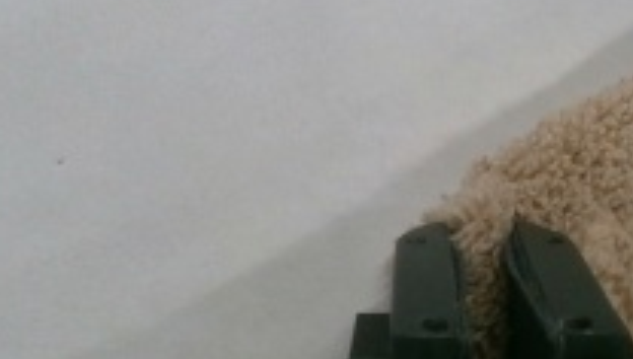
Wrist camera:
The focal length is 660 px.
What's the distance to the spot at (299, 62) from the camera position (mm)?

I'd say 131mm.

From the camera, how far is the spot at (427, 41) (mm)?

Estimated at 139mm.

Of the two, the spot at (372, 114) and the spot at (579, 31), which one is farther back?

The spot at (579, 31) lies farther out.

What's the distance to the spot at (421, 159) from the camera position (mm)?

It's roughly 124mm from the lens.

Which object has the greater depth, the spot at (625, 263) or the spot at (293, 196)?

The more distant is the spot at (293, 196).

